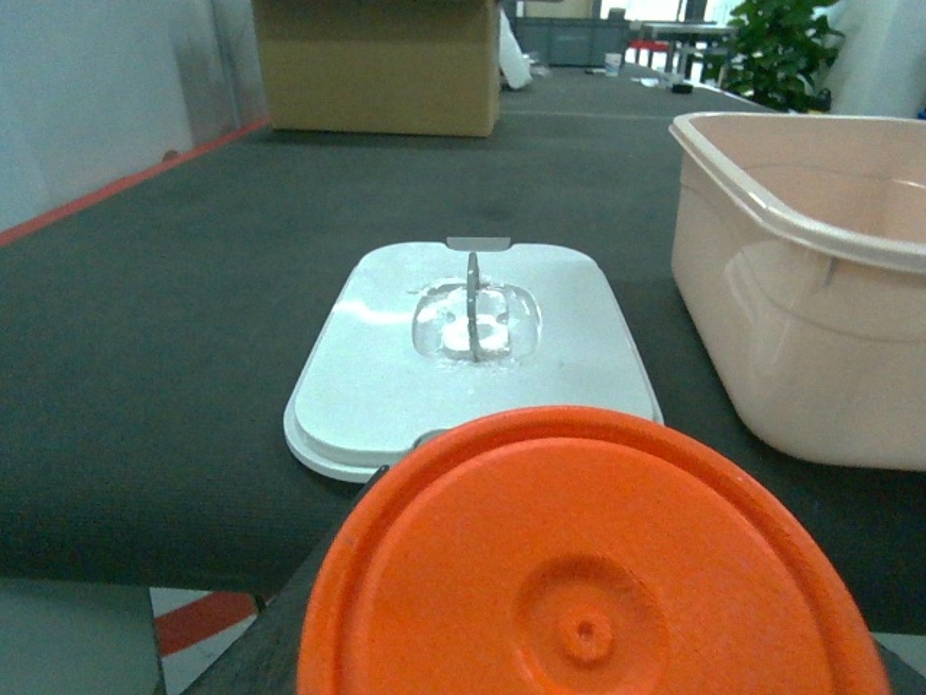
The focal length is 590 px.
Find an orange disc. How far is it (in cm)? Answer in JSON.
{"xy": [554, 550], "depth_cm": 7.2}
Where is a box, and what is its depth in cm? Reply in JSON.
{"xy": [799, 252], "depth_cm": 26.5}
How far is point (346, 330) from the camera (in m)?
0.45
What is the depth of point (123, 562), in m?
0.32
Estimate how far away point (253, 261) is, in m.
0.61
